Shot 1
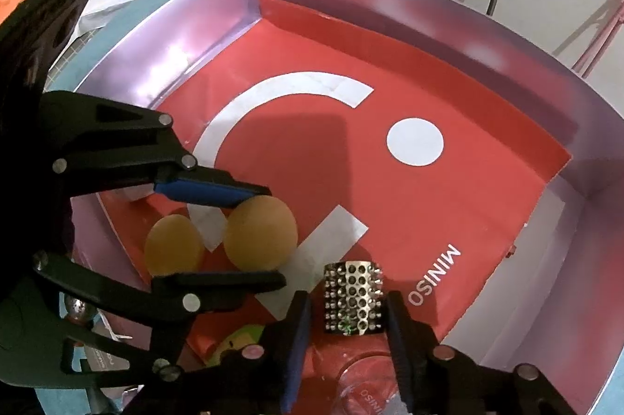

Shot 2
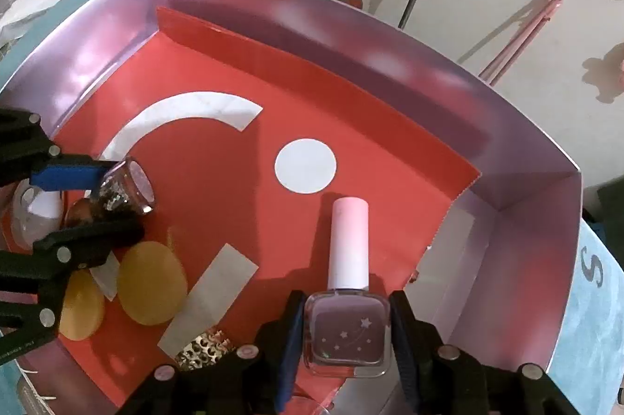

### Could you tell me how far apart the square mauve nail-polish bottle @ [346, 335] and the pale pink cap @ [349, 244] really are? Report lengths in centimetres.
About 3.9 centimetres, straight-line.

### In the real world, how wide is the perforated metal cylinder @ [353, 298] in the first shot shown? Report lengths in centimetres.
The perforated metal cylinder @ [353, 298] in the first shot shown: about 2.4 centimetres.

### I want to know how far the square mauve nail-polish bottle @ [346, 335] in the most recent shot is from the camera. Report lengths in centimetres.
Close to 10.2 centimetres.

